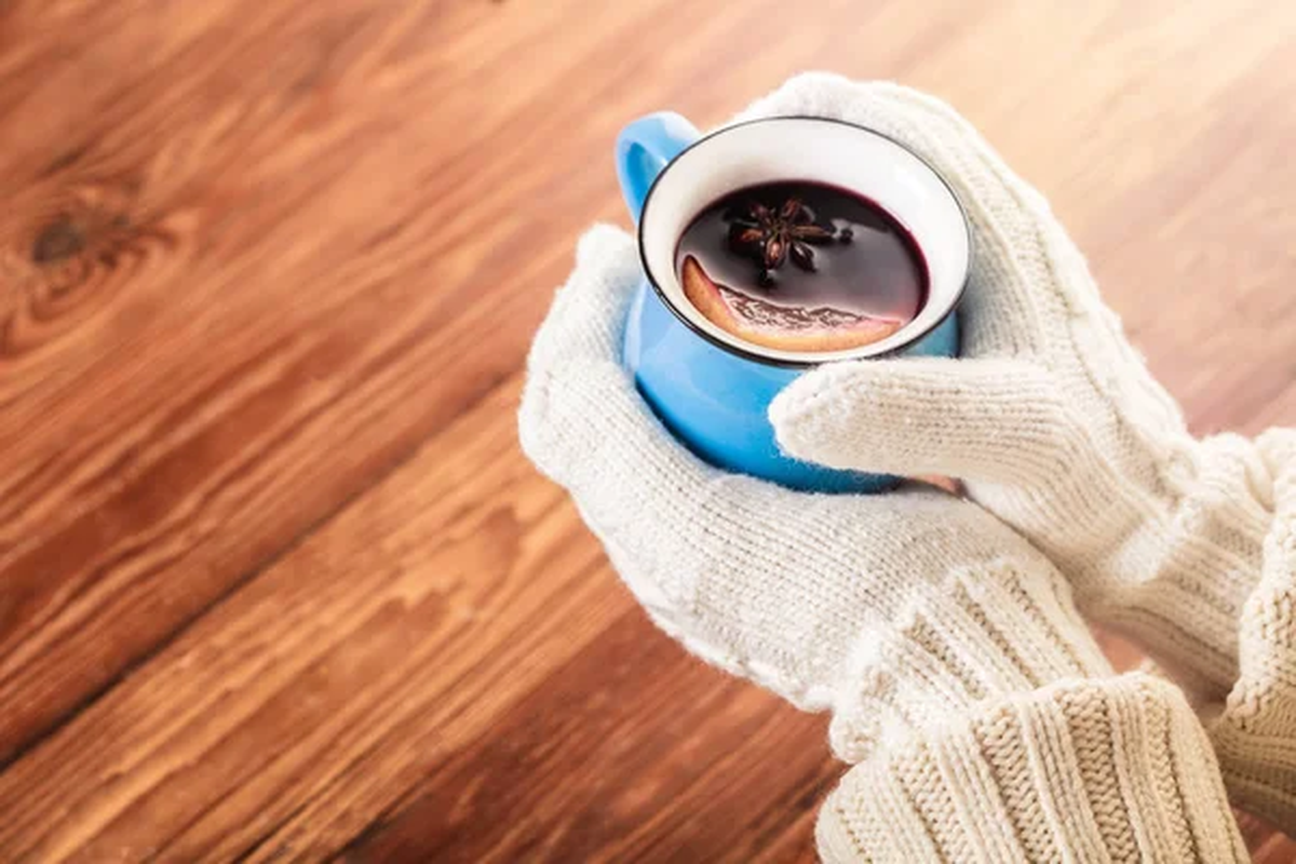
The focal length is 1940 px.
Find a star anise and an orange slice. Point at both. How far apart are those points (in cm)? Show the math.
Star anise: pixel (778, 236), depth ~ 52.4 cm
Orange slice: pixel (778, 318), depth ~ 51.3 cm
Offset in the image plane ~ 2.3 cm
Depth offset = 52.4 - 51.3 = 1.1 cm
Total distance = sqrt(offset in the image plane**2 + depth offset**2) = sqrt(2.3**2 + 1.1**2) = 2.5 cm
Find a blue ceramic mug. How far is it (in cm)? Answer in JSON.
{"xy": [720, 359], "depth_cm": 50.3}
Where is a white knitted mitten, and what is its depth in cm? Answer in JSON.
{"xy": [789, 551], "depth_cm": 53.6}
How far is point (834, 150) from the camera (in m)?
0.533
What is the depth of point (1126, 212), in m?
0.709
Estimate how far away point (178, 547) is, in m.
0.670
